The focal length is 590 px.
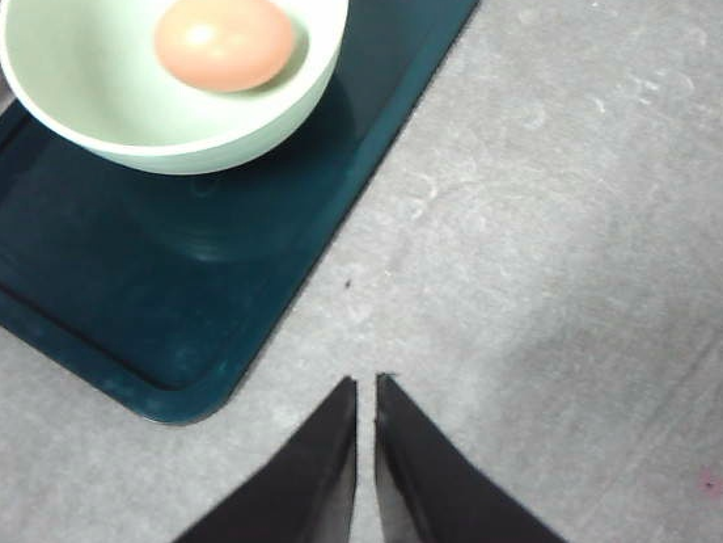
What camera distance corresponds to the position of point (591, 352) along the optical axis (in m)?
0.243

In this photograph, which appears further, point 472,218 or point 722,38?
point 722,38

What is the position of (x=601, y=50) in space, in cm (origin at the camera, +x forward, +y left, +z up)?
(28.4, -11.6, 10.7)

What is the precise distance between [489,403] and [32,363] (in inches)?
7.35

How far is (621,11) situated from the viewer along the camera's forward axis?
0.952ft

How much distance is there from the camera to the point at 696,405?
23.5cm

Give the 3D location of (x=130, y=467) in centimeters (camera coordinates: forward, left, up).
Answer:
(23.4, 9.0, -7.6)

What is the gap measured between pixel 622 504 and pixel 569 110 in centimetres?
17.0

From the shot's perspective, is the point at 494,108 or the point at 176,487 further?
the point at 494,108

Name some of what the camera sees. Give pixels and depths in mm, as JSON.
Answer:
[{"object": "egg", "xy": [224, 40], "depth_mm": 243}]

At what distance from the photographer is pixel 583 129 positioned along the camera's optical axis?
27.2 cm

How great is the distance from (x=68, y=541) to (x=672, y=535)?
0.738ft

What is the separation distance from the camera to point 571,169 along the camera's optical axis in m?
0.266

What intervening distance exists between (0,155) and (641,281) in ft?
0.952

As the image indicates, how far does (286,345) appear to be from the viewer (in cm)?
24.7

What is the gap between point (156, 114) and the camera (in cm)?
27.0

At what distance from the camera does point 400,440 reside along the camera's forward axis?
0.096 m
